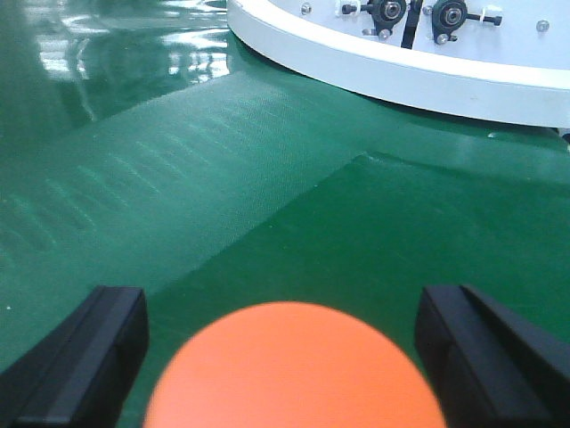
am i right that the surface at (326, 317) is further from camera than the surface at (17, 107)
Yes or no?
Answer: no
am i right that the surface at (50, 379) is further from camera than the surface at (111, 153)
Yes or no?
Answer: no
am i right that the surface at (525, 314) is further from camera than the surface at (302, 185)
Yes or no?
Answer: no
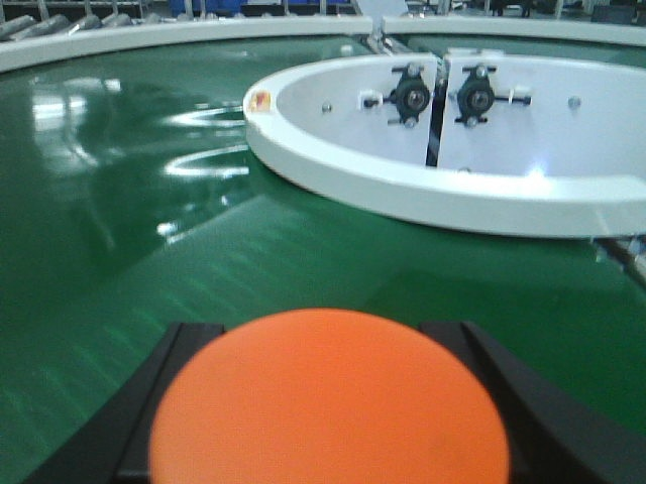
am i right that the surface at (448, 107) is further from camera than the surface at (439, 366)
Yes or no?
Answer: yes
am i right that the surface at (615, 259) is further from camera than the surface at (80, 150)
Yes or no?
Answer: no
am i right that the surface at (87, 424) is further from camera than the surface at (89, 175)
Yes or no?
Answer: no
